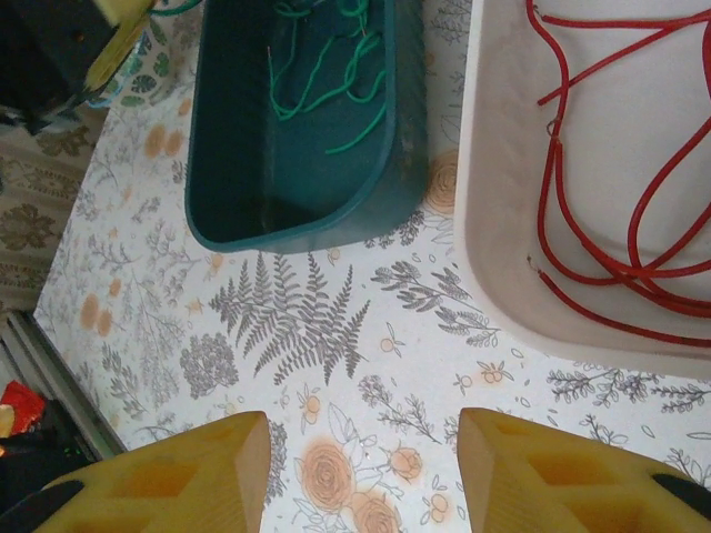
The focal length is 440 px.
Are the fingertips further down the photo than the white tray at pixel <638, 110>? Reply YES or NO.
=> YES
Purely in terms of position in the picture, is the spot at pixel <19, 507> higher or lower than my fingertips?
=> lower
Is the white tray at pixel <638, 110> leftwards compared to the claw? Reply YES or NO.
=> NO
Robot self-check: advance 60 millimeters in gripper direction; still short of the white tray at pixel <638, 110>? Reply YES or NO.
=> YES
